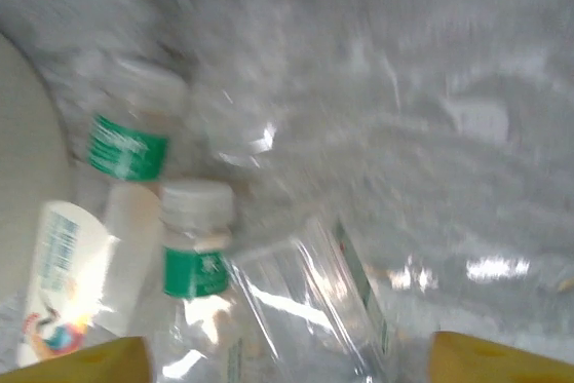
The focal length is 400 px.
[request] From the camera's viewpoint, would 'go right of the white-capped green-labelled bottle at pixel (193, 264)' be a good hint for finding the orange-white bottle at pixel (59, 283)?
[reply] No.
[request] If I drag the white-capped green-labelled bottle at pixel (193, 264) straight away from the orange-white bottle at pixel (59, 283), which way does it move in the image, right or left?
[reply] Right.
